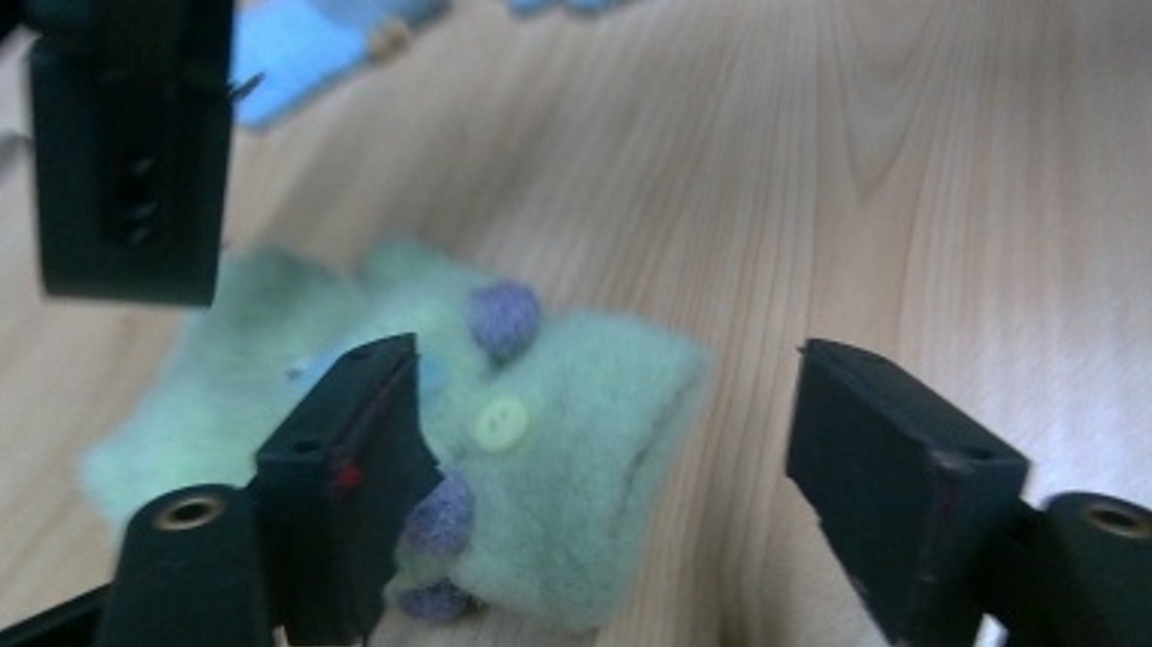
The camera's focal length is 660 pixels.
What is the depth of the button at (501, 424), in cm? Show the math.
Actual size: about 1.0 cm
Edge pixels: (484, 407), (518, 441)
Apparent size = sqrt((518 - 484)^2 + (441 - 407)^2) = 48 px
Depth = focal length * actual size / apparent size = 660 * 1.0 / 48 = 13.8 cm
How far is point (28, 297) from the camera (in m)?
0.25
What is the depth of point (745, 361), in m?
0.16
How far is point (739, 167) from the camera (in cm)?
18.9
